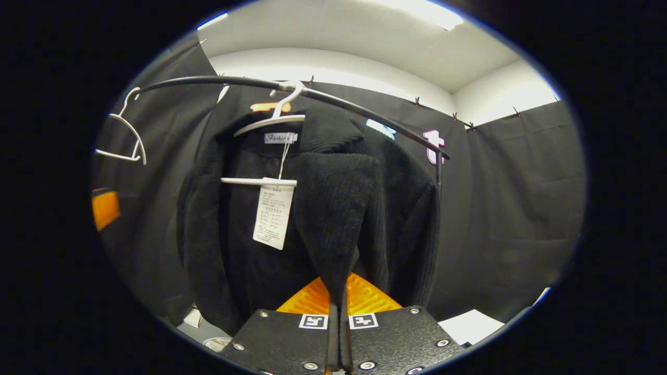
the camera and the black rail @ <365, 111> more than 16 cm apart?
Yes

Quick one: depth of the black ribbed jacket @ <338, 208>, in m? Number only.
0.108

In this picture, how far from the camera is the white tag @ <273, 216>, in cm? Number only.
21.0

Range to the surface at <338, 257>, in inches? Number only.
4.1

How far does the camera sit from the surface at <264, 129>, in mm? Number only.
220

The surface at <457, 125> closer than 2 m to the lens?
Yes

